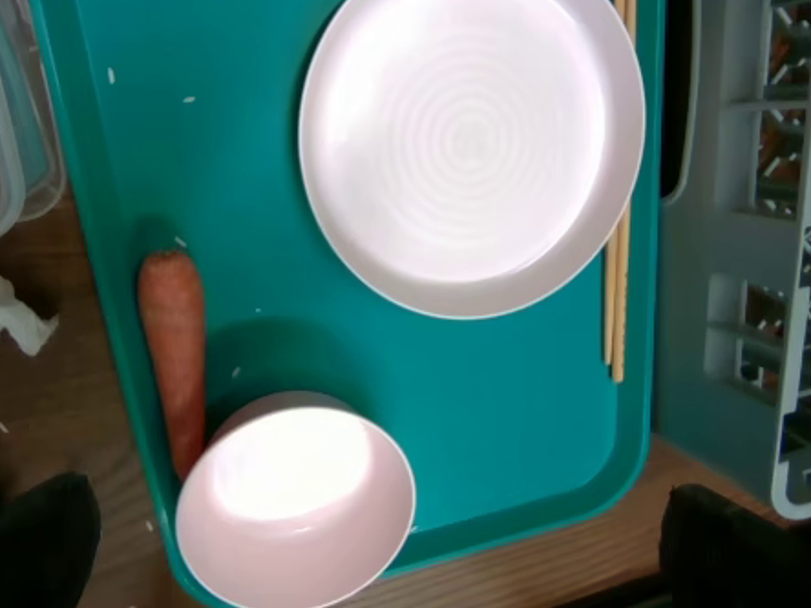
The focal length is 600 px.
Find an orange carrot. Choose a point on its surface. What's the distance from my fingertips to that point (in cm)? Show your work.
Where the fingertips would meet: pixel (374, 505), depth ~ 9.5 cm
Orange carrot: pixel (170, 300), depth ~ 27.2 cm
Forward = object depth - fingertip depth = 27.2 - 9.5 = 17.7 cm
Right of the fingertips ~ -9.5 cm
Down from the fingertips ~ -3.1 cm
Straight-line distance = sqrt(forward**2 + right**2 + down**2) = sqrt(17.7**2 + (-9.5)**2 + (-3.1)**2) = 20.3 cm
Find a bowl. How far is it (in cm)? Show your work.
Position in the image: (296, 504)
Edges: (207, 450), (382, 569)
Apparent size = sqrt((382 - 207)**2 + (569 - 450)**2) = 212 px
Physical size ~ 11.4 cm
Distance = focal length * physical size / apparent size = 600 * 11.4 / 212 = 32.3 cm
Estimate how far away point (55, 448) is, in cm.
30.9
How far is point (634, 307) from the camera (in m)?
0.36
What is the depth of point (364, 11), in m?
0.28
